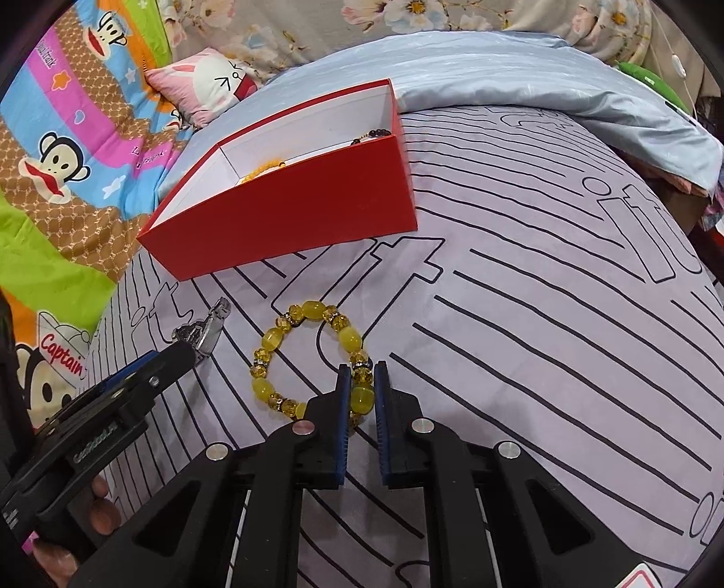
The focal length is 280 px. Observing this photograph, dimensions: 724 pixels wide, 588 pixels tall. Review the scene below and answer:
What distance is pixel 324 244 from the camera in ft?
0.611

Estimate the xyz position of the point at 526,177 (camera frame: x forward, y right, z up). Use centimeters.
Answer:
(16.9, 12.2, 9.5)

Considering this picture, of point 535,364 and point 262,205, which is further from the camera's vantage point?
point 262,205

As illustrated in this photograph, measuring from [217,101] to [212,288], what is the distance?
2.910ft

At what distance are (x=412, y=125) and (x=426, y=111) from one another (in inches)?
1.85

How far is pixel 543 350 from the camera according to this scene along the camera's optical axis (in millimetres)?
107

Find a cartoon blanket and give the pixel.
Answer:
[68,135]

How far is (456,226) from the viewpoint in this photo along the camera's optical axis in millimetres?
163

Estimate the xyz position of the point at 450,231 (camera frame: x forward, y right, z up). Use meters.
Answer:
(0.162, 0.053, 0.045)

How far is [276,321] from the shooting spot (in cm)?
16.1

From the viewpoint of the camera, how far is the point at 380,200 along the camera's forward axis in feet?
0.504

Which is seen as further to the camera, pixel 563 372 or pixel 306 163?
pixel 306 163

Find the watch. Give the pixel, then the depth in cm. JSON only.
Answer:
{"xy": [203, 329], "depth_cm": 16.8}

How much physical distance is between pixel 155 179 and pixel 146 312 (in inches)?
14.36

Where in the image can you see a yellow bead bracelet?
(307, 311)

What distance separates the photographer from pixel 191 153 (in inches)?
17.61

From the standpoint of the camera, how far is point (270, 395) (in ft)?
0.448

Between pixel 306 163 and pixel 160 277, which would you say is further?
pixel 160 277

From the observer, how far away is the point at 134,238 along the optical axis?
0.373 metres

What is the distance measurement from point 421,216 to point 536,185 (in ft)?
0.305
